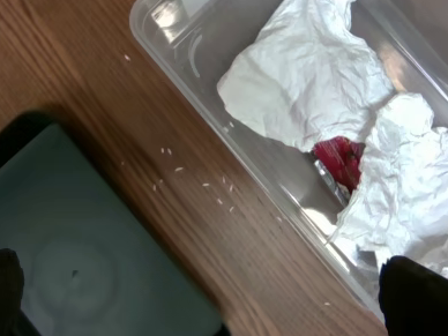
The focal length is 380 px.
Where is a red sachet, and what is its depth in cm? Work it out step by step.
Pixel: (338, 152)
Endpoints: (329, 171), (363, 145)
Size in the image = √((363 − 329)² + (171 − 145)²) = 43 px
Real size ≈ 3.4 cm
Distance from the camera = focal length × real size ÷ size in the image = 380 × 3.4 ÷ 43 = 30.0 cm
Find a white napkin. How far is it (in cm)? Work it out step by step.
Pixel: (306, 87)
Endpoints: (267, 24), (374, 113)
Size in the image = √((374 − 267)² + (113 − 24)²) = 139 px
Real size ≈ 11.5 cm
Distance from the camera = focal length × real size ÷ size in the image = 380 × 11.5 ÷ 139 = 31.4 cm
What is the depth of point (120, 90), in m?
0.354
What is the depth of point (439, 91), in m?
0.329
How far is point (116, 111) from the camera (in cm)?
35.4
